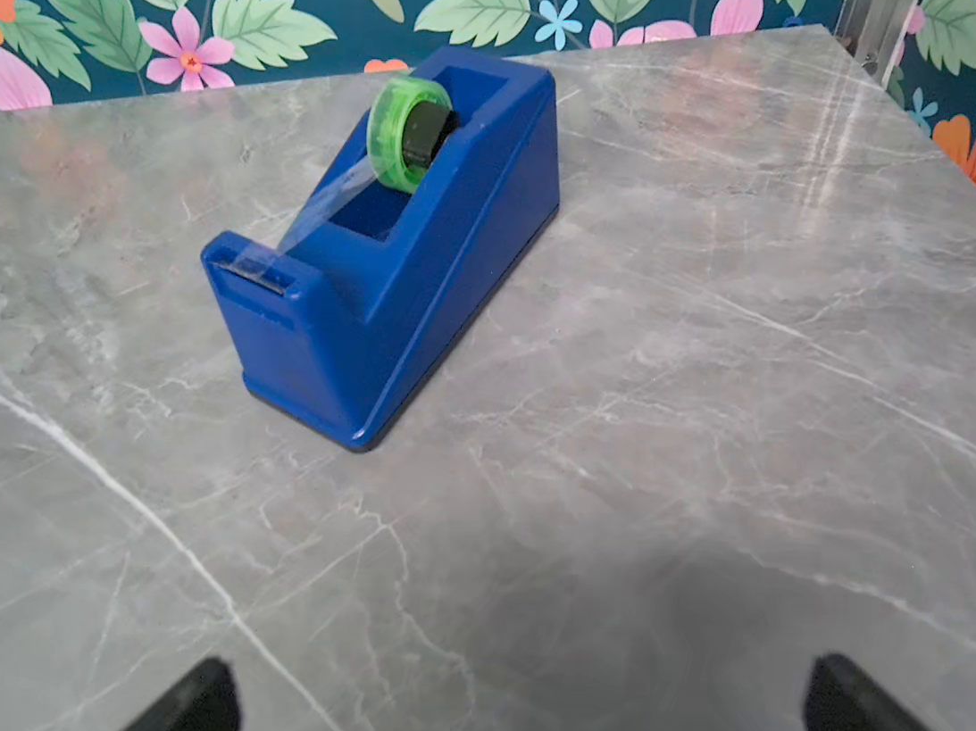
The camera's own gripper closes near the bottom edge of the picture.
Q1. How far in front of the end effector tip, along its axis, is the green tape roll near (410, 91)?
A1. 17.0 cm

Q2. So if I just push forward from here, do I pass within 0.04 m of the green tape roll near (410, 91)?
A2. no

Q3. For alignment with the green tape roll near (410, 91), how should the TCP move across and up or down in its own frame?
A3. 3.6 cm left, 6.9 cm up

